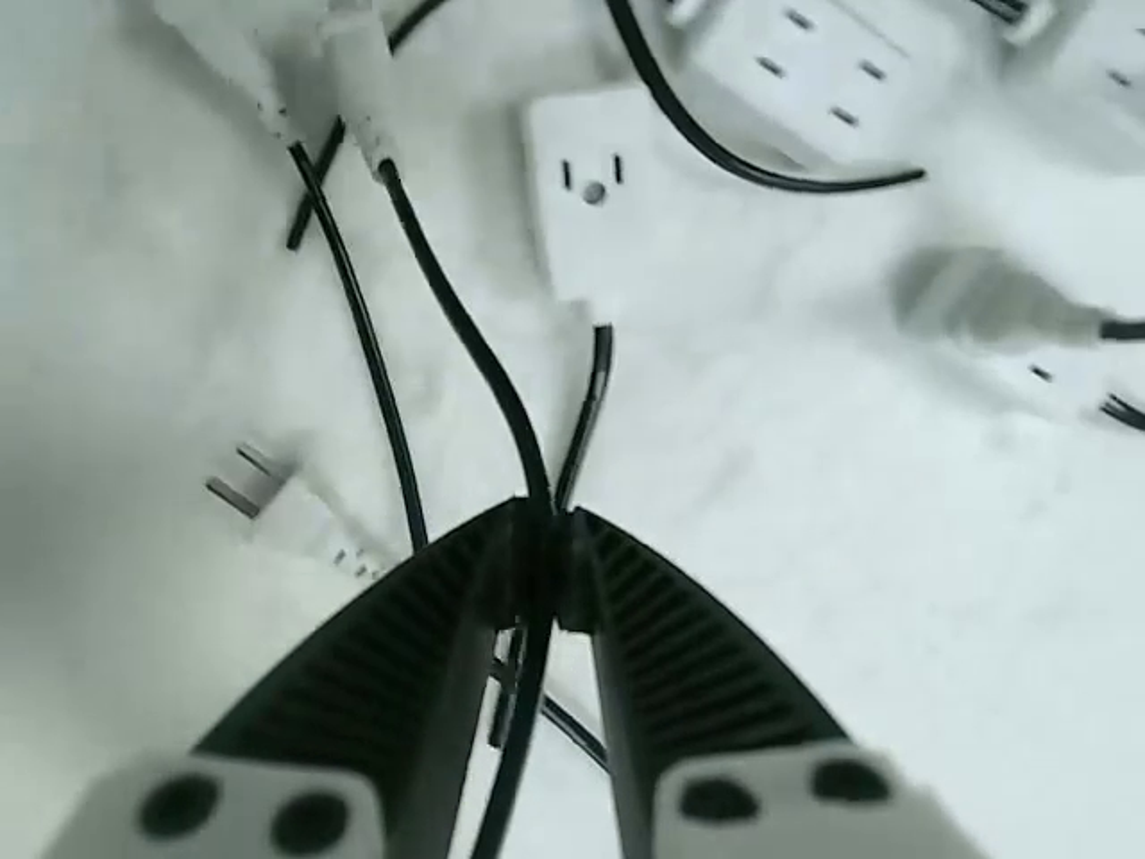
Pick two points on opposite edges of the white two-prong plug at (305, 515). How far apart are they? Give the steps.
True span ~ 1.9 cm
Edges: (276, 549), (322, 497)
Apparent span = sqrt((322 - 276)**2 + (549 - 497)**2) = 69 px
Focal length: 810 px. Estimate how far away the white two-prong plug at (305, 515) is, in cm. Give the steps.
Distance from the camera = focal length * true span / apparent span = 810 * 1.9 / 69 = 22.3 cm
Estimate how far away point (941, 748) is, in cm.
24.8
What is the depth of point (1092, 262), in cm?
22.3
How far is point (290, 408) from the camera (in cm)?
21.4
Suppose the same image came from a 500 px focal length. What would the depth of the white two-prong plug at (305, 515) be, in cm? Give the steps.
Distance from the camera = focal length * true span / apparent span = 500 * 1.9 / 69 = 13.8 cm
